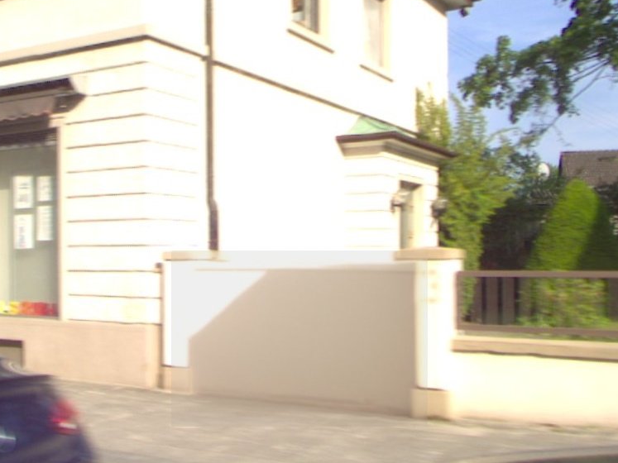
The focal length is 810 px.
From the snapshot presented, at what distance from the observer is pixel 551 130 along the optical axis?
20.0m

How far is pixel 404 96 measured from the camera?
16.2m

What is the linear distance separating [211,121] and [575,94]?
13398mm

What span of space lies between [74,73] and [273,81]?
3.09 m

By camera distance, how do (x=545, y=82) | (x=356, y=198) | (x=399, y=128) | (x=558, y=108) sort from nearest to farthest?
(x=356, y=198), (x=399, y=128), (x=545, y=82), (x=558, y=108)

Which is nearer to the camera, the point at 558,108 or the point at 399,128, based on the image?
the point at 399,128

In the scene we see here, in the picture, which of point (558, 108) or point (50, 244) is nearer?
point (50, 244)

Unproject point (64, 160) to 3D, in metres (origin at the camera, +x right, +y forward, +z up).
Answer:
(-2.84, 9.23, 0.80)

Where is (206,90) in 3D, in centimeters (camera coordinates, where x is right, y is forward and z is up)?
(-125, 985, 165)

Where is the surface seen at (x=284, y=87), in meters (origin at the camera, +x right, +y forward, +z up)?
(-0.38, 11.65, 1.96)

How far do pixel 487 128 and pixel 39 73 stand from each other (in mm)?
10195

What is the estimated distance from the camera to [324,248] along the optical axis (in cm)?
1286

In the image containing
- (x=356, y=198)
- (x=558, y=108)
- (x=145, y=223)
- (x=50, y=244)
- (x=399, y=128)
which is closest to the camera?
(x=145, y=223)

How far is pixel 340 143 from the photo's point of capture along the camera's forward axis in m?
13.4

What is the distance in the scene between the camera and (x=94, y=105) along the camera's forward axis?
9038 mm

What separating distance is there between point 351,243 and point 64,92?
5922mm

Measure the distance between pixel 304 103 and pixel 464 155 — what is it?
4782 millimetres

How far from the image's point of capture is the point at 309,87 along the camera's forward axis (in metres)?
12.2

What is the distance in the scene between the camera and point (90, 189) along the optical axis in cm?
909

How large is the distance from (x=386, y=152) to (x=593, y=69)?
8116 mm

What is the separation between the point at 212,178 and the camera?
9716 millimetres

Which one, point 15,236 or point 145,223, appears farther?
point 15,236

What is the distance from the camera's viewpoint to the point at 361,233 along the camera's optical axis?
44.0 ft
